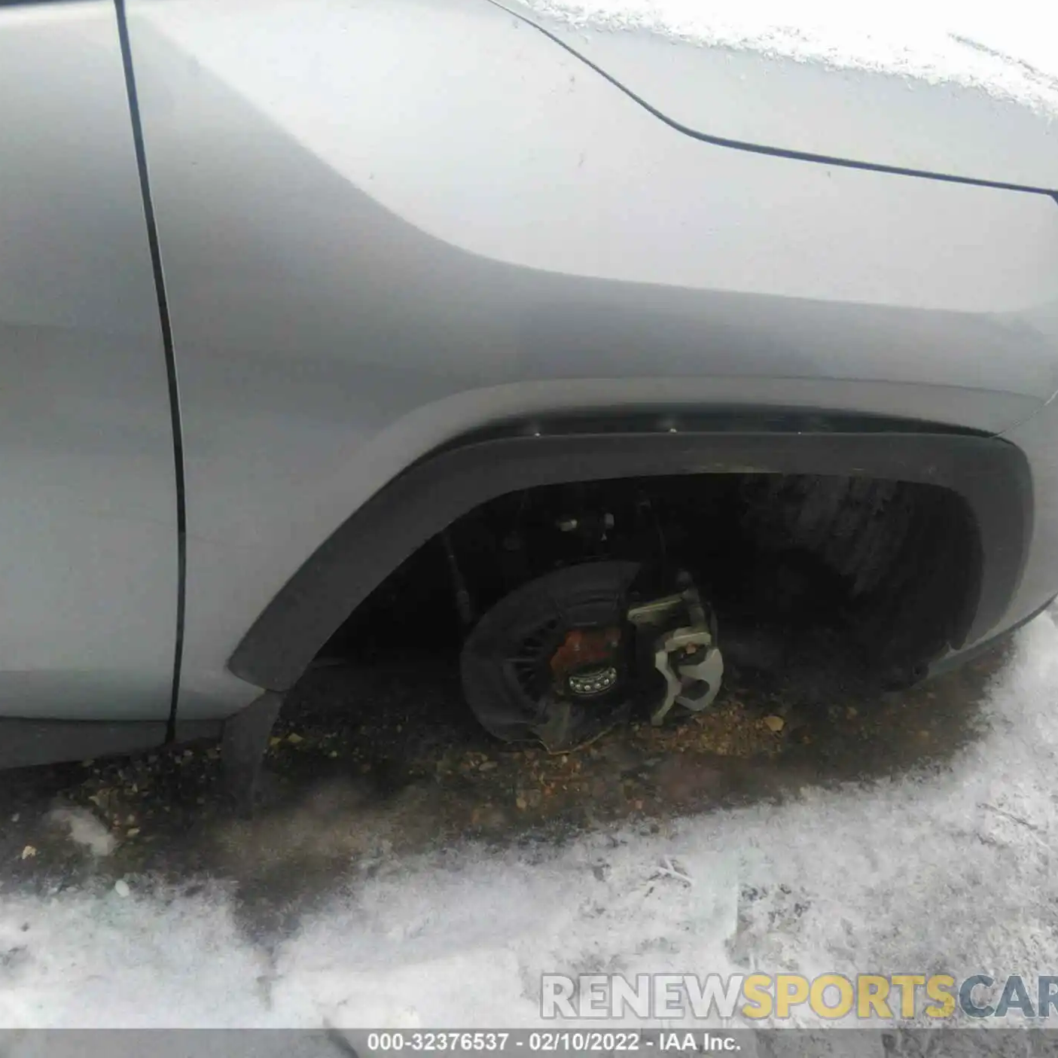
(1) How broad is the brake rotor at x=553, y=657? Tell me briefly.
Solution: Somewhere near 1.0 feet.
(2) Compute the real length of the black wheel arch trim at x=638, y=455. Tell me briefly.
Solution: close to 2.9 feet
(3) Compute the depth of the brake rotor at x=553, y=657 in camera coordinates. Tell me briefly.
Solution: Roughly 5.8 feet.
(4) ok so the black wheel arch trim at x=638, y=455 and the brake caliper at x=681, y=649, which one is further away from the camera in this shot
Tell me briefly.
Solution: The brake caliper, I'd say.
